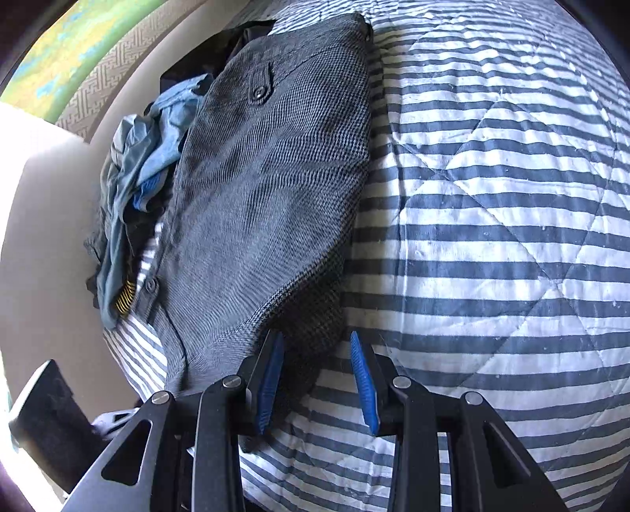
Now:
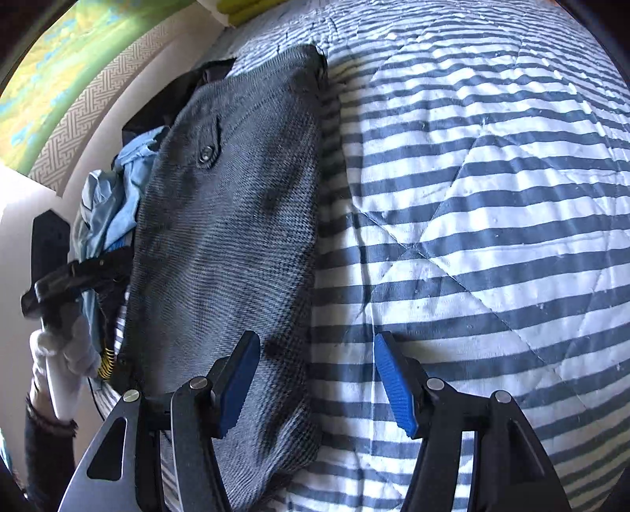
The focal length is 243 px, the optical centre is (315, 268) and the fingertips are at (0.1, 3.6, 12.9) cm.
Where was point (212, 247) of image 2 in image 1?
[270, 162]
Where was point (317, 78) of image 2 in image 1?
[365, 41]
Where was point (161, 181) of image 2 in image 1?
[211, 115]
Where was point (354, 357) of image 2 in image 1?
[388, 251]
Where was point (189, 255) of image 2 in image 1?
[237, 174]
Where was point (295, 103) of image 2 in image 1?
[350, 56]
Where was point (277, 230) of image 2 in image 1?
[335, 148]
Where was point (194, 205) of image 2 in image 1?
[242, 135]
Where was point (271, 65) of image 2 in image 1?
[323, 26]
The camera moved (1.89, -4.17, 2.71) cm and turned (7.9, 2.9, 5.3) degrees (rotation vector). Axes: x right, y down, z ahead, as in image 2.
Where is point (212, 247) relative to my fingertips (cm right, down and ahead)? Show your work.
Match in image 1: (270, 162)
Lens distortion: too large to triangulate
Depth ≈ 16.3 cm
Right of the camera ≈ -7.5 cm
Down from the camera ≈ -1.5 cm
Offset = (right, down, depth) - fingertips = (-7.5, -1.5, 16.3) - (0.1, 3.6, 12.9) = (-7.6, -5.1, 3.4) cm
Between the fingers? no
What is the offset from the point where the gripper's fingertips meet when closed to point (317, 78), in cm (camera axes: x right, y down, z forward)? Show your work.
Match in image 1: (365, 41)
Lens distortion: too large to triangulate
Depth ≈ 16.4 cm
Right of the camera ≈ 0.1 cm
Down from the camera ≈ -16.5 cm
Offset = (right, down, depth) - fingertips = (0.1, -16.5, 16.4) - (0.1, 3.6, 12.9) = (0.0, -20.1, 3.5) cm
Between the fingers? no
